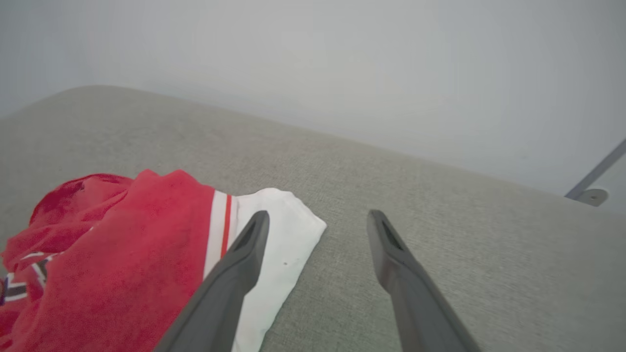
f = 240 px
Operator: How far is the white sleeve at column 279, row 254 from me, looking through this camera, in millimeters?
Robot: 195
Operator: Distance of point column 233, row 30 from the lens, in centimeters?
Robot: 42.8
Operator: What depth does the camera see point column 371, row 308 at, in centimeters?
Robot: 18.3
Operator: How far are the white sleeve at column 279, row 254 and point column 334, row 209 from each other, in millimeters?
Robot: 80
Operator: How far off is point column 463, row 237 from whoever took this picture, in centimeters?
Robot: 23.1
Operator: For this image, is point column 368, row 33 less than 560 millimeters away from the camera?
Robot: yes
